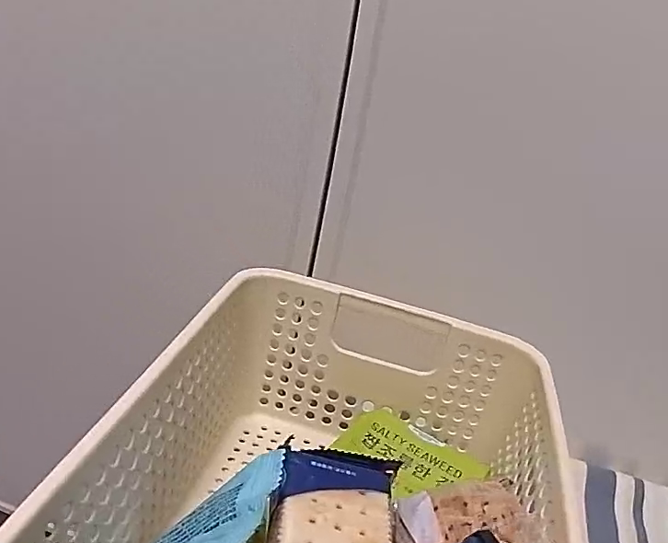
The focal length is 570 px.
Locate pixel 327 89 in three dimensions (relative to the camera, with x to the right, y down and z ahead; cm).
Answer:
(-0.1, -11.9, 36.1)

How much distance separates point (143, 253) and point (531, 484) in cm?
31.9

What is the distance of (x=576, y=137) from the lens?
13.53 inches

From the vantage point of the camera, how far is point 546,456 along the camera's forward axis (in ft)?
0.828

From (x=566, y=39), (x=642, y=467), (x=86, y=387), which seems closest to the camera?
(x=566, y=39)

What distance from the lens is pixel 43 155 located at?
0.403 metres

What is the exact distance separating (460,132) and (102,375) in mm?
358

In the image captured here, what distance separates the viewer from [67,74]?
1.236ft

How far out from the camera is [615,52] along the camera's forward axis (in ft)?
1.048

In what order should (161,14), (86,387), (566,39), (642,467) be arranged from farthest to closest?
(86,387) > (642,467) > (161,14) > (566,39)

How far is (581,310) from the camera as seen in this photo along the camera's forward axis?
15.01 inches

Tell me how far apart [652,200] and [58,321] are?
1.587 ft

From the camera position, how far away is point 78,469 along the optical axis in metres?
0.172

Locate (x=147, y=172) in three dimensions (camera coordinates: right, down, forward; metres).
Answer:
(-0.133, -0.076, 0.397)

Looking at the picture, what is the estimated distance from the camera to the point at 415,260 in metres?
0.391

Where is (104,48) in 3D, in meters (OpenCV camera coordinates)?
(-0.156, -0.169, 0.367)

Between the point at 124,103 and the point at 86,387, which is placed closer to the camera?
the point at 124,103

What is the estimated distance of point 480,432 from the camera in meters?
0.348

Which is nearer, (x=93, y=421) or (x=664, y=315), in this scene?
(x=664, y=315)

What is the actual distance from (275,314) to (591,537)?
27.2cm

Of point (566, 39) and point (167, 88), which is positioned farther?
point (167, 88)

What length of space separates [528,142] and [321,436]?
240mm

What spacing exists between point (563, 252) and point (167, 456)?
0.286 metres
